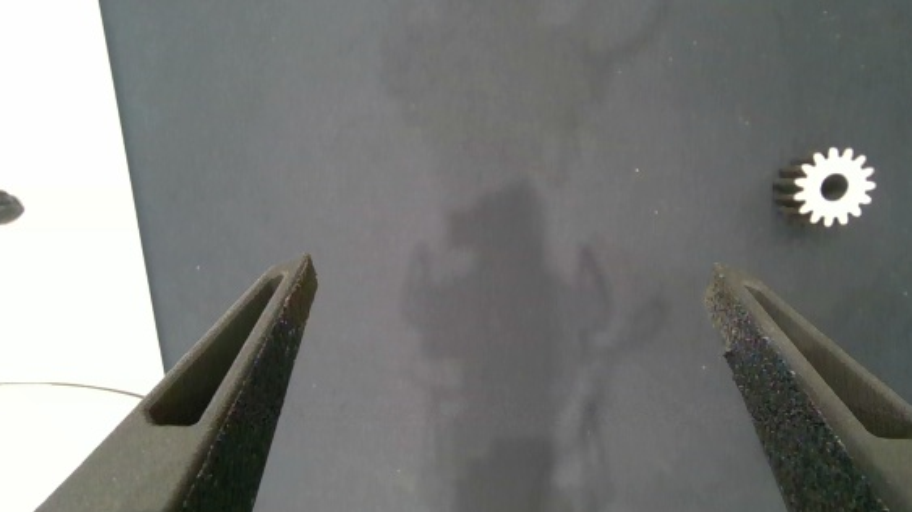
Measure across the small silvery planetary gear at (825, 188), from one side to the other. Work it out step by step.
True span: about 4.1 cm
Edge pixels: (811, 158), (843, 224)
Span in pixels = sqrt((843 - 811)^2 + (224 - 158)^2) = 73 px
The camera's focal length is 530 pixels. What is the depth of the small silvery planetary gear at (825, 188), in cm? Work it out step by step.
Distance from the camera = focal length * true span / span in pixels = 530 * 4.1 / 73 = 29.8 cm
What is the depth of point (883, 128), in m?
0.299
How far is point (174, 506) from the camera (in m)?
0.065
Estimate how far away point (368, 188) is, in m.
0.329
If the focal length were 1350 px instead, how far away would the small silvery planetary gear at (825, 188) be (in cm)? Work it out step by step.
Distance from the camera = focal length * true span / span in pixels = 1350 * 4.1 / 73 = 75.8 cm
